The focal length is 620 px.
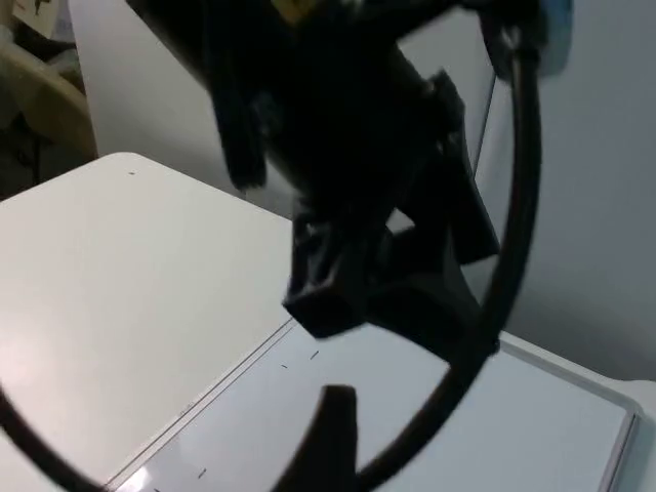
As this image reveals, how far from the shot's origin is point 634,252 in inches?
27.38

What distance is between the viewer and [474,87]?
720mm

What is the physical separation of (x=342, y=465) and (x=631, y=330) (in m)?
0.748

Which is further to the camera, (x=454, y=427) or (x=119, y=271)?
(x=119, y=271)

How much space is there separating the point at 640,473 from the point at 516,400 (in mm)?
132

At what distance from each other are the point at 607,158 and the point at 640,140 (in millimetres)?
37

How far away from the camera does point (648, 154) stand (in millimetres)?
636

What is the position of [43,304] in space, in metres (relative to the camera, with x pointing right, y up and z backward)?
(-0.348, -0.050, -0.776)

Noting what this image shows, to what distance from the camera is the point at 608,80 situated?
0.626m

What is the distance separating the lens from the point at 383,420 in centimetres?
64.7

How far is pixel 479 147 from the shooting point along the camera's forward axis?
75.1cm

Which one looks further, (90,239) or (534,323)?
(90,239)

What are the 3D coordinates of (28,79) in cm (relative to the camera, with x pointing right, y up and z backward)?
(-83.7, 51.9, -176.9)

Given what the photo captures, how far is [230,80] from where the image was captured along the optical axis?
18.7 centimetres

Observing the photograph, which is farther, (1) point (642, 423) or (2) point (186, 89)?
(2) point (186, 89)

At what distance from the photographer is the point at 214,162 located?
3.542ft

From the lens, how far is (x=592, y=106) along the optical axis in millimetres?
647

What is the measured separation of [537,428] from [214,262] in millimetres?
462

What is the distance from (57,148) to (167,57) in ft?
3.490

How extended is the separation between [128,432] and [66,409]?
0.075m

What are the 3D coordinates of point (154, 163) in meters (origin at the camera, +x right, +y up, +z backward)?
(-0.298, 0.174, -1.084)

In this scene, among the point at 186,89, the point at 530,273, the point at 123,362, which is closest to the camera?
the point at 123,362

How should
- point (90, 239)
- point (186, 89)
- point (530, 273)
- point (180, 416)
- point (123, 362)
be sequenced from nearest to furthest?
point (180, 416) < point (123, 362) < point (530, 273) < point (90, 239) < point (186, 89)
